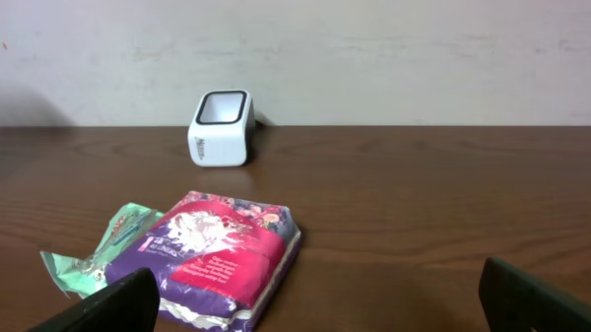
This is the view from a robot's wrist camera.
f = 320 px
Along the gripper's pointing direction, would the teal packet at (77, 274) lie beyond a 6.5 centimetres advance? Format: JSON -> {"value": true}
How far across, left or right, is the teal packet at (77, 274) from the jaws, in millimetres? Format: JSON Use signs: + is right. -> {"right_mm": -200}
